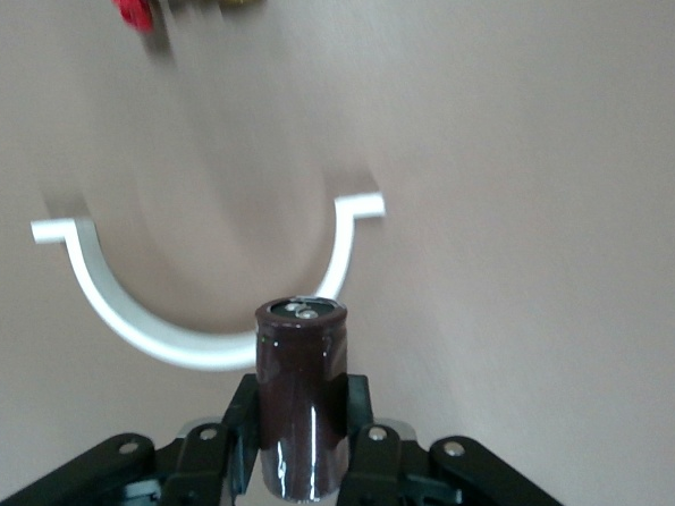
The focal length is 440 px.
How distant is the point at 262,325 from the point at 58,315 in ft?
0.70

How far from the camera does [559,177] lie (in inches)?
9.95

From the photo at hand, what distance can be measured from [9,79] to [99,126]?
5.8 centimetres

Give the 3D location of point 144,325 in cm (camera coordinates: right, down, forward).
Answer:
(-11.7, 4.4, 26.4)

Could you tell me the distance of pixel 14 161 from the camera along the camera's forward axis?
261mm

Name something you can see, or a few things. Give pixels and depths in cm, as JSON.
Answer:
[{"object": "electrolytic capacitor", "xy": [300, 396], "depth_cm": 13.5}]

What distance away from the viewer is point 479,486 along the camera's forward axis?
0.317 ft

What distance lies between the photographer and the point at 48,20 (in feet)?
0.80

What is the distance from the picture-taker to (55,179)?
0.862 ft

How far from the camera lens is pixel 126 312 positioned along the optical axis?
0.26 metres

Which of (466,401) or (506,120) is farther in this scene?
(466,401)

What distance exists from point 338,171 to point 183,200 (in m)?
0.10

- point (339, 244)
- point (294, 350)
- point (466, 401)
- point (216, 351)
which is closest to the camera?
point (294, 350)

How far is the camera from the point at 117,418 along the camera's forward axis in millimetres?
293

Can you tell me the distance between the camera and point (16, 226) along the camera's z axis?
10.60 inches

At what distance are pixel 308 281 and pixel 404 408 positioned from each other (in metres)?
0.10

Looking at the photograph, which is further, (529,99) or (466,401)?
(466,401)

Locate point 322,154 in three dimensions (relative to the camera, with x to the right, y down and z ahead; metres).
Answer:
(-0.009, -0.057, 0.255)
